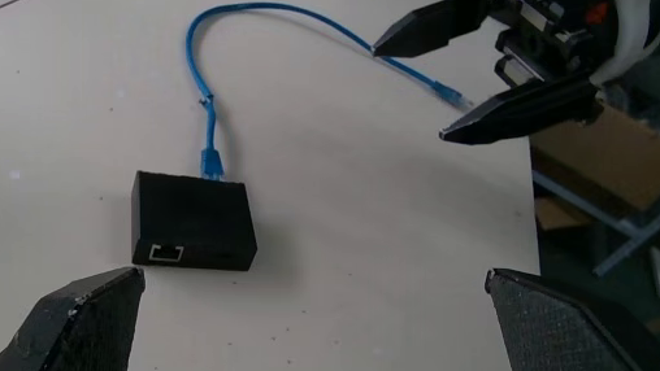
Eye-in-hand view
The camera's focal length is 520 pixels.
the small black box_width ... 5.6cm
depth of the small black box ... 23.7cm
